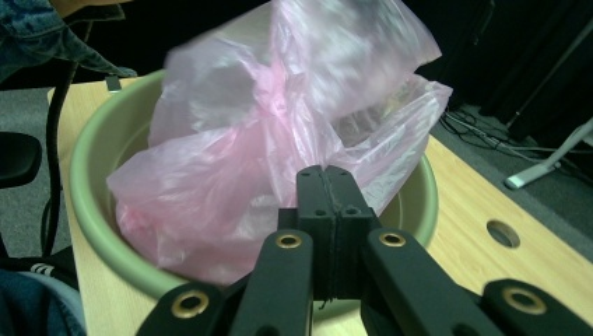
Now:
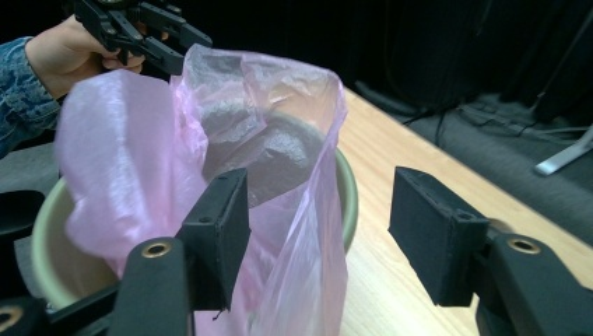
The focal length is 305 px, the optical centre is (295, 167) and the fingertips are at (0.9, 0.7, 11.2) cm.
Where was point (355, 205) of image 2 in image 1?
[435, 187]
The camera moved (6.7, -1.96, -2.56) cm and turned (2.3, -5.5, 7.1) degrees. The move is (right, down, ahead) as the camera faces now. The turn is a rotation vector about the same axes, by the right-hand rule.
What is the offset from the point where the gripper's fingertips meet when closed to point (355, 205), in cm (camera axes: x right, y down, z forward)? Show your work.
Match in image 1: (435, 187)
Lens distortion: small
With the camera's turn undone = (435, 187) rotated by (-2.3, 5.5, -7.1) degrees = (475, 180)
Parallax in x = 475 - 355 = 120 px
Pixels from centre = 475 - 295 = 180 px
Depth = (focal length * move right - pixels from centre * move ahead) / parallax = (305 * 6.7 - 180 * (-2.56)) / 120 = (2043.5 - (-460.8)) / 120 = 2504.3 / 120 = 20.9 cm
Right of the camera = (x - centre x) * depth / focal length = (355 - 295) * 20.9 / 305 = 4.1 cm
Down from the camera = (y - centre y) * depth / focal length = (205 - 167) * 20.9 / 305 = 2.6 cm
From the fingertips = (right, down, depth) - fingertips = (4.1, 2.6, 20.9) - (0.9, 0.7, 11.2) = (3.2, 1.9, 9.7) cm
Between the fingers? no
